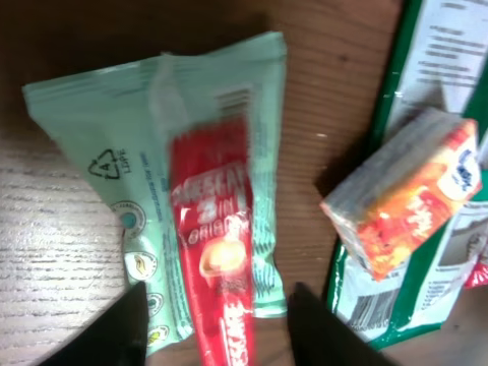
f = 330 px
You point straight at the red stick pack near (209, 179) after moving 1 mm left and 25 mm up.
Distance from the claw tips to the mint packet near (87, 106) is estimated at 66 mm.
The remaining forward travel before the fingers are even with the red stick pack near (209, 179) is 29 mm.
